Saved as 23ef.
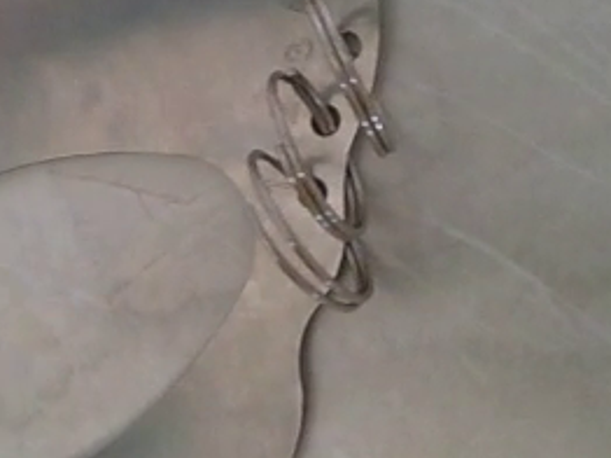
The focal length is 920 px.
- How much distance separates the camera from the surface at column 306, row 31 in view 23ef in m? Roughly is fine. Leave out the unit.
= 0.13
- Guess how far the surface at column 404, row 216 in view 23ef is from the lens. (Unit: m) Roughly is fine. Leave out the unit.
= 0.12
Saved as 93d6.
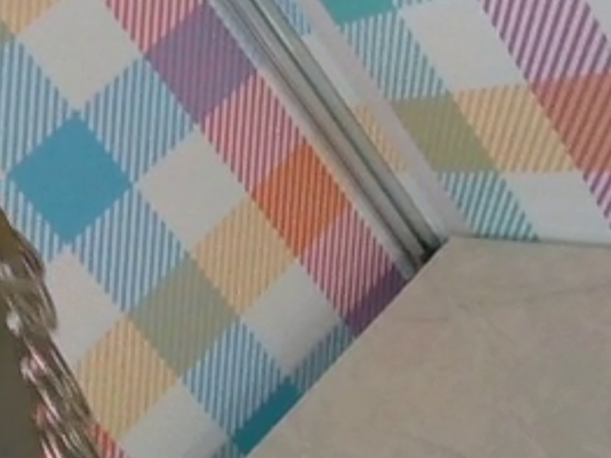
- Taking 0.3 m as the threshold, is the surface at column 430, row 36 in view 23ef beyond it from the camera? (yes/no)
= no
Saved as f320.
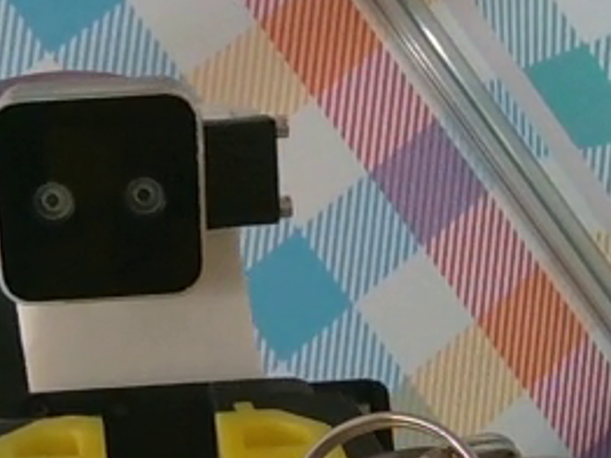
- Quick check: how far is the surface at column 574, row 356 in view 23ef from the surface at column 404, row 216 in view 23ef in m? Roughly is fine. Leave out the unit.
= 0.03
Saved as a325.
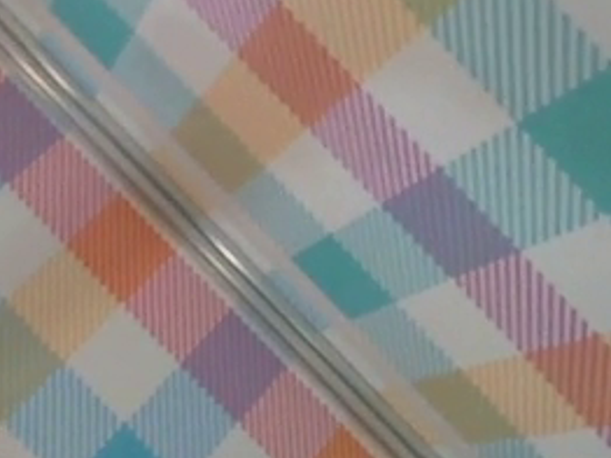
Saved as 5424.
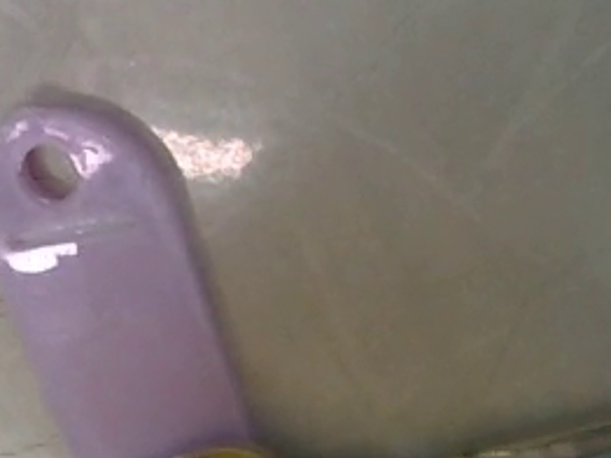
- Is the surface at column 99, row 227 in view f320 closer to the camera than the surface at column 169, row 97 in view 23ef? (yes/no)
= no
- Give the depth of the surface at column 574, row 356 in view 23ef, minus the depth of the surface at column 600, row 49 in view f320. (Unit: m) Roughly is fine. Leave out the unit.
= -0.62
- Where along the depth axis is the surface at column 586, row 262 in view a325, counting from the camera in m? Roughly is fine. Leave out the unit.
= 0.70
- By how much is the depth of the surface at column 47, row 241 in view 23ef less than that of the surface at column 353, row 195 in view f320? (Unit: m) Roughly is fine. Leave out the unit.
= 0.73
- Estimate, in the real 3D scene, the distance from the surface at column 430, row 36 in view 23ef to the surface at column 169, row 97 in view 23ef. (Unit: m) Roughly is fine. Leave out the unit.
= 0.04
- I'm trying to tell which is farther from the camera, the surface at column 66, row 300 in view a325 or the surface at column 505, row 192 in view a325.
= surface at column 66, row 300 in view a325
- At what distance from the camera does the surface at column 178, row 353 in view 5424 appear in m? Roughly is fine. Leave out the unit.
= 0.09
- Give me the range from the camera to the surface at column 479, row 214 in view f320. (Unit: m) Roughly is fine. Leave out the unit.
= 0.92
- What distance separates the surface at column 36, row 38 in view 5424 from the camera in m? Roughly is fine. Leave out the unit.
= 0.08
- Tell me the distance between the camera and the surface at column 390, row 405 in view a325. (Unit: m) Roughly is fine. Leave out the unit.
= 1.02
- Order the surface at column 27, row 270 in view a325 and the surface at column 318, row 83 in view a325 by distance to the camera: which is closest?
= surface at column 318, row 83 in view a325
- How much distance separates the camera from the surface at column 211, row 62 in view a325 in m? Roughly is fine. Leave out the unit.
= 0.80
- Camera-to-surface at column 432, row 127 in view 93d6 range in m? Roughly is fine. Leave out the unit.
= 0.87
